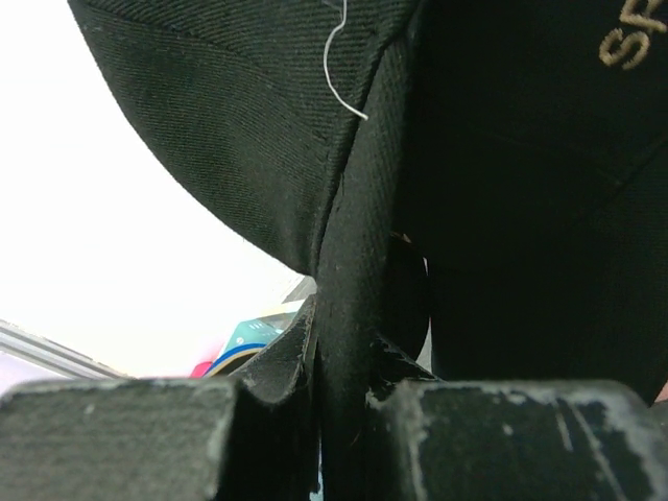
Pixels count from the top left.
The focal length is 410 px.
Input: So how far away from us is the surface at (235, 192) in this picture?
Output: 131 mm
Input: From where this photo was taken, how far away is the surface at (1, 366)?
Output: 657 mm
Input: Please report the distance between the lens and the surface at (7, 266).
Output: 630 mm
Input: How much distance separates the camera from the surface at (372, 34)?
Output: 79 mm
